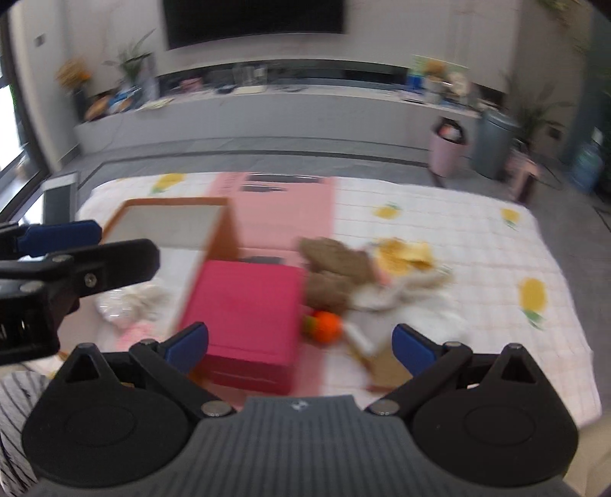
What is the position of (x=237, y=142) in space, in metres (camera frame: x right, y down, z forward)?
(-0.412, -0.728, 1.692)

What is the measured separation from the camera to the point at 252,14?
122.8 centimetres

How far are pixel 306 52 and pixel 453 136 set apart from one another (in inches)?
41.14

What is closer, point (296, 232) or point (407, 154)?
point (296, 232)

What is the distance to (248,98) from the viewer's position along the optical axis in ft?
5.009

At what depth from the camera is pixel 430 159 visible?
141.6 centimetres

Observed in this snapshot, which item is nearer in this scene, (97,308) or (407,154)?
(97,308)

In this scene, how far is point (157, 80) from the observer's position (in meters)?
1.654

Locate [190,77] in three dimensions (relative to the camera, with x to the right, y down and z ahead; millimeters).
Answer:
(-806, -1299, 1654)

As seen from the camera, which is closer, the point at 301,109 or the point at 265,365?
the point at 265,365

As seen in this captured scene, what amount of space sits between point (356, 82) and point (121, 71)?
181.5 cm

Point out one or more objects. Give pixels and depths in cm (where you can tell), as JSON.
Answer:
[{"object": "striped sleeve", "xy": [15, 401]}, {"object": "magenta box", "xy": [248, 314], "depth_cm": 27.9}, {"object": "open orange-rimmed box", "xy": [168, 226], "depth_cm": 45.8}, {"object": "orange ball", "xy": [327, 325], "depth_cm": 36.1}]

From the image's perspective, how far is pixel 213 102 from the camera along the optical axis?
1560 mm

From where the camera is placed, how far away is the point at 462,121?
1.402 meters

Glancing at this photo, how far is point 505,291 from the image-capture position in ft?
1.378

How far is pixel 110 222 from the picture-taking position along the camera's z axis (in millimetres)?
400

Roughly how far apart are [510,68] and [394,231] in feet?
6.206

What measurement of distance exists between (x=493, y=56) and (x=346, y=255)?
6.417 feet
